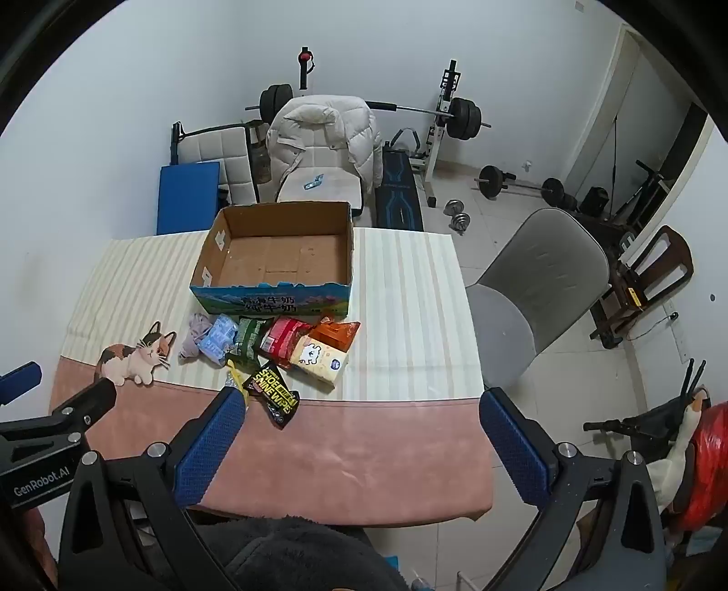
How far off is the point at <136, 393> from whoever took this picture? Reply in plain English.
=> That's 47.7cm.
Camera-to-point at <546, 409> range? Reply in plain English.
=> Around 123.5cm.
i need the depth for the point at <305, 299>
Reply in plain English.
=> The depth is 56.5cm.
